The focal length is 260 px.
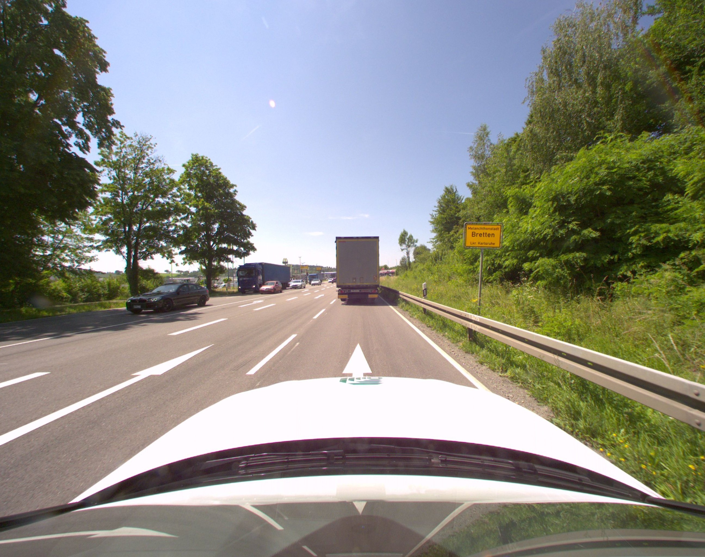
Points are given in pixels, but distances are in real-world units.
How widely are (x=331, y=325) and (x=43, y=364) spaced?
20.4 feet

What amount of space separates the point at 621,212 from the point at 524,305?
3.69 m

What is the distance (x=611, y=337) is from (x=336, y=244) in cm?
1206

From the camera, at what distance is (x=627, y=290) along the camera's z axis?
640cm

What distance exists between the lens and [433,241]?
152 feet

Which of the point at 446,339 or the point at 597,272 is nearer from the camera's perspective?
the point at 446,339

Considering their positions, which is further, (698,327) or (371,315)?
(371,315)

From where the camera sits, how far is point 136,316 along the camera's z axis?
39.4 feet

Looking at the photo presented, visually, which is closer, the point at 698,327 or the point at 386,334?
the point at 698,327

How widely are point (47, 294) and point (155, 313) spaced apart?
18.1 meters

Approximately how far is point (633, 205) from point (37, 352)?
15.5m

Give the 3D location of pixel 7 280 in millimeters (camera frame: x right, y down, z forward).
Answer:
(-19541, 212, 14733)

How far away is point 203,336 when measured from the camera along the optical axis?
23.9 ft

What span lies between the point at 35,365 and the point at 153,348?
5.80ft

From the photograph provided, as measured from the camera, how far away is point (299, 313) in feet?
38.5

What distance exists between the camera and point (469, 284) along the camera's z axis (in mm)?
16575

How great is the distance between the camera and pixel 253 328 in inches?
337

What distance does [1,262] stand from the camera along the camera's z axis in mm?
13822

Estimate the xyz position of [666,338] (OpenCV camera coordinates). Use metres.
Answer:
(5.11, 1.00, 4.36)

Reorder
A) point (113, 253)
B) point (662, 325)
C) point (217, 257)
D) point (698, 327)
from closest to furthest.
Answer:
point (698, 327), point (662, 325), point (113, 253), point (217, 257)

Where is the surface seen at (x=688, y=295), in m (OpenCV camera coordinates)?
(5.60, 0.31, 4.46)

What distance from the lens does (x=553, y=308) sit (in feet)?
22.9

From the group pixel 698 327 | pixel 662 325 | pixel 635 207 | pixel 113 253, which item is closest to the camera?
pixel 698 327
